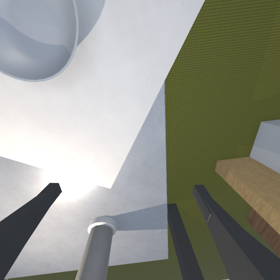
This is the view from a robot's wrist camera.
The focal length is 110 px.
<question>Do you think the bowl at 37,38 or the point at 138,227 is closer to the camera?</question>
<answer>The bowl at 37,38</answer>
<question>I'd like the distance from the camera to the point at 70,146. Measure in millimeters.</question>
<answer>254 millimeters</answer>
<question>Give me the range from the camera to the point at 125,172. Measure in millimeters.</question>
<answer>291 millimeters</answer>
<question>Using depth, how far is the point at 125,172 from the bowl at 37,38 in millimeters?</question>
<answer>296 millimeters</answer>
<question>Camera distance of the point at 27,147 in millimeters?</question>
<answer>249 millimeters</answer>
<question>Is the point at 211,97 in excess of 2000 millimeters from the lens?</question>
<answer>No</answer>
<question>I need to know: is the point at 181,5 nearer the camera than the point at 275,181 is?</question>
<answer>Yes</answer>
